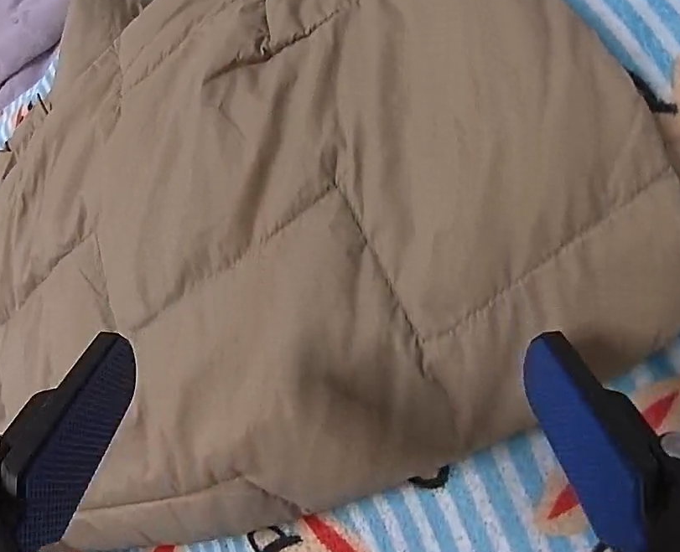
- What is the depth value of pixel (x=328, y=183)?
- 174mm
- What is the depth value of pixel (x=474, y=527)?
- 193mm
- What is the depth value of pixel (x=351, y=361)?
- 163mm
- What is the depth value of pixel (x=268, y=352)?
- 170mm
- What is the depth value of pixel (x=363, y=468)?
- 170mm
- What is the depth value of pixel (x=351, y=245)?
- 167mm
